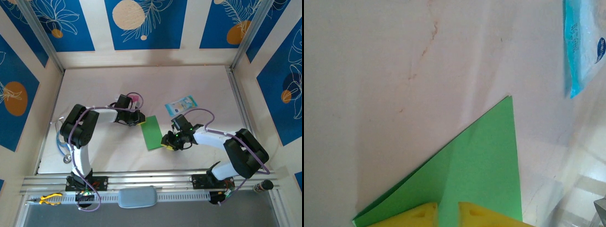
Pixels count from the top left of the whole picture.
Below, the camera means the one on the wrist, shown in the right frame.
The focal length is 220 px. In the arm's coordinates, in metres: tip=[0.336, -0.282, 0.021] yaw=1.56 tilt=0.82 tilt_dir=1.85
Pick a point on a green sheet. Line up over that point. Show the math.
Green sheet: at (487, 160)
Where the gripper would land: (439, 208)
Gap right in the picture ≈ 0.036 m
Gap up in the picture ≈ 0.013 m
Picture right, in the arm's axes = (cos(yaw), sin(yaw)) = (cos(1.56), sin(1.56)) = (0.011, 1.000)
Picture up, in the arm's axes = (-sin(yaw), cos(yaw)) = (-1.000, 0.011)
Move = gap right · picture right + gap up · picture up = 0.036 · (0.011, 1.000) + 0.013 · (-1.000, 0.011) = (-0.013, 0.036) m
Goal = tip + move = (0.336, -0.282) + (-0.013, 0.036) = (0.323, -0.246) m
Length of the move = √((-0.013)² + 0.036²) = 0.038 m
Lined up before the move (within 0.02 m)? 0.038 ≥ 0.02, so no
